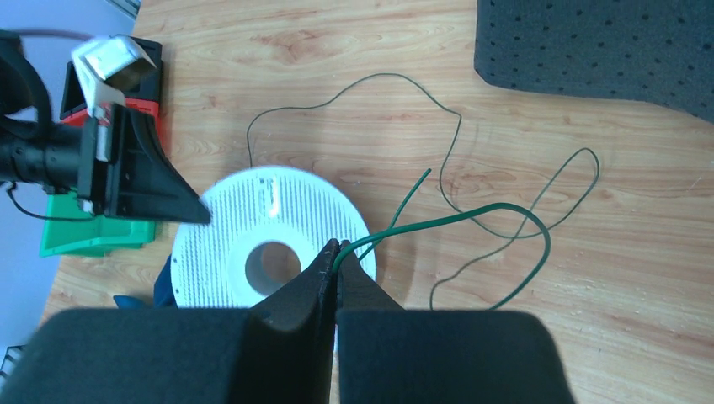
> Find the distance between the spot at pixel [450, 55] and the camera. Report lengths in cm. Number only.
43.5
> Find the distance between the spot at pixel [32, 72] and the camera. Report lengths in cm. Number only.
29.9
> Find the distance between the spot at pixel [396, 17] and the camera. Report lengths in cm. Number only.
47.9
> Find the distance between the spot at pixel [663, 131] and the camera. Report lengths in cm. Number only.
33.0
